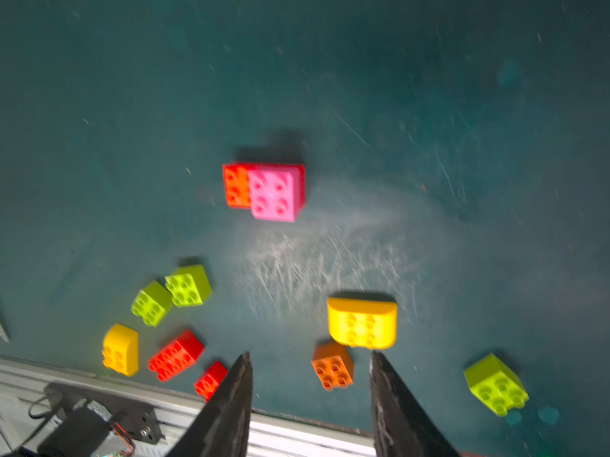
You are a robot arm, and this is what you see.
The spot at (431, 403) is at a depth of 26.5 cm.
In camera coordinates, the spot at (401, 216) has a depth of 21.0 cm.
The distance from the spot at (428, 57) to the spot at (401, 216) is 10.5 cm.
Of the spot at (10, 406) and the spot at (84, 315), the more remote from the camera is the spot at (10, 406).
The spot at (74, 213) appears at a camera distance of 29.1 cm.
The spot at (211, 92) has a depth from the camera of 21.0 cm.
